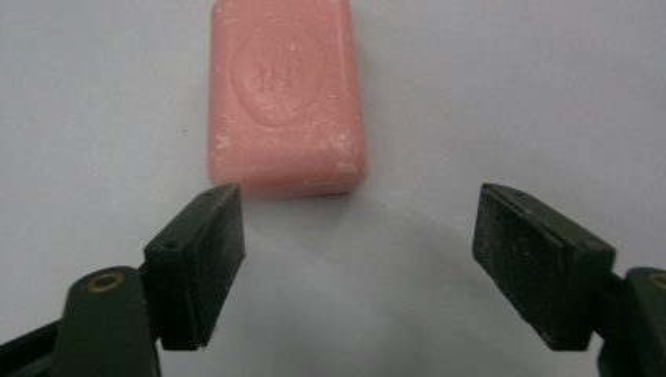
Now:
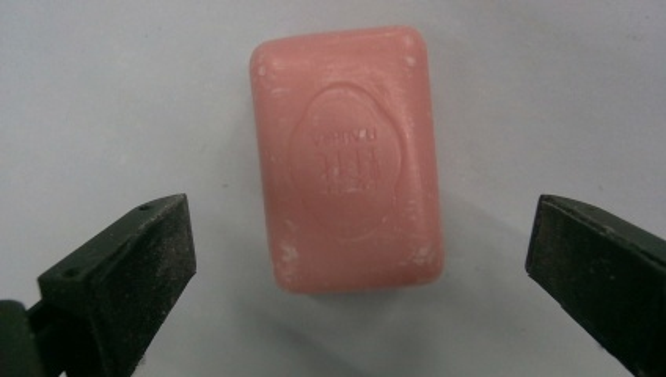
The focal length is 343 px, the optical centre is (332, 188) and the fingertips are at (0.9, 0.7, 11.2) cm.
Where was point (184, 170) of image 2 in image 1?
[152, 118]
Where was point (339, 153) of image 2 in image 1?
[273, 61]
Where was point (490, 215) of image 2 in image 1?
[421, 151]
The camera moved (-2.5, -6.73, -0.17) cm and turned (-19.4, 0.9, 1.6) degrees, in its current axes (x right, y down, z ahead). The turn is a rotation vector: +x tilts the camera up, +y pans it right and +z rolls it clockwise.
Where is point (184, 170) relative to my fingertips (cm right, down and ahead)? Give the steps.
In image 1: (152, 118)
Lens distortion: small
Corrected for the turn = (152, 118) rotated by (19.4, -0.9, -1.6) degrees = (115, -13)
Disparity in y = -13 - 170 = -183 px
Pixels from centre = -13 - 188 = -201 px
Depth = (focal length * move down - pixels from centre * move ahead) / disparity = (343 * (-6.73) - (-201) * (-0.17)) / (-183) = (-2308.39 - 34.17) / (-183) = -2342.56 / (-183) = 12.8 cm
Right of the camera = (x - centre x) * depth / focal length = (184 - 332) * 12.8 / 343 = -5.5 cm
Down from the camera = (y - centre y) * depth / focal length = (170 - 188) * 12.8 / 343 = -0.7 cm
From the fingertips = (right, down, depth) - fingertips = (-5.5, -0.7, 12.8) - (0.9, 0.7, 11.2) = (-6.4, -1.4, 1.6) cm
If I closed now, would that point be between the fingertips? no
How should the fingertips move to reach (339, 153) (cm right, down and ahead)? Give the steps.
In image 1: (273, 61)
Lens distortion: small
Corrected for the turn = (273, 61) rotated by (19.4, -0.9, -1.6) degrees = (248, -95)
Disparity in y = -95 - 153 = -248 px
Pixels from centre = -95 - 188 = -283 px
Depth = (focal length * move down - pixels from centre * move ahead) / disparity = (343 * (-6.73) - (-283) * (-0.17)) / (-248) = (-2308.39 - 48.11) / (-248) = -2356.5 / (-248) = 9.5 cm
Right of the camera = (x - centre x) * depth / focal length = (339 - 332) * 9.5 / 343 = 0.2 cm
Down from the camera = (y - centre y) * depth / focal length = (153 - 188) * 9.5 / 343 = -1.0 cm
From the fingertips = (right, down, depth) - fingertips = (0.2, -1.0, 9.5) - (0.9, 0.7, 11.2) = (-0.7, -1.7, -1.7) cm
If I closed now, would that point be between the fingertips? no
